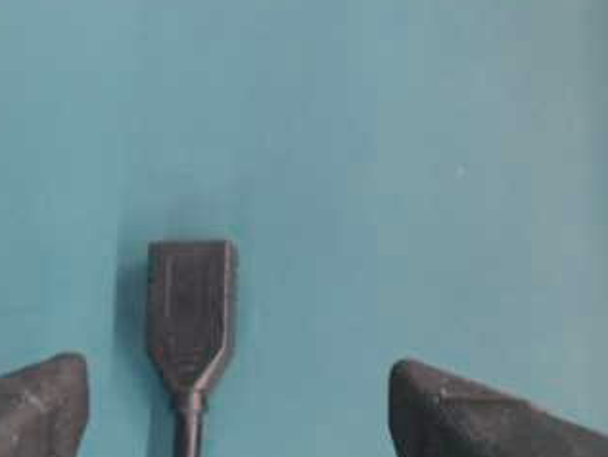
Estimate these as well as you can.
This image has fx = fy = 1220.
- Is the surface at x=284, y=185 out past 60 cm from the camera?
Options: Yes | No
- No
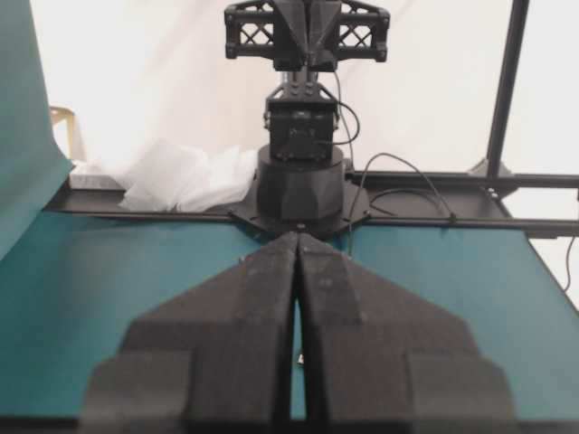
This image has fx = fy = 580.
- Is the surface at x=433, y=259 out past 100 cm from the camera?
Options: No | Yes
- No
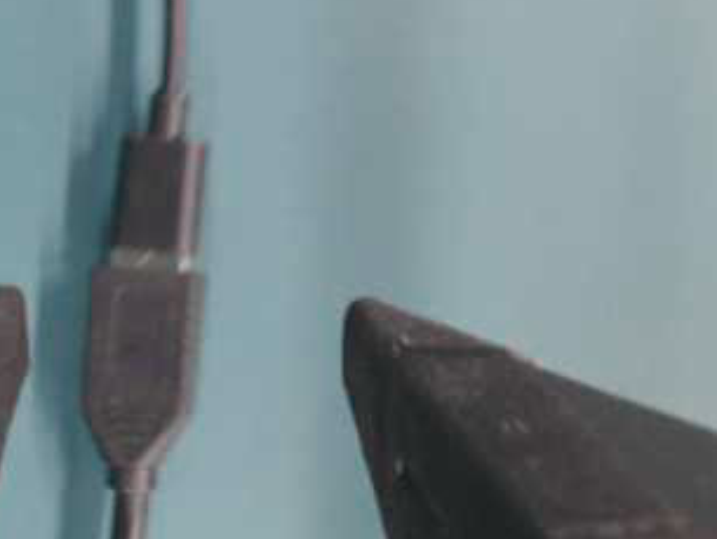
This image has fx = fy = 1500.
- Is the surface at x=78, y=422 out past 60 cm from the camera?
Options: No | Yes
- No
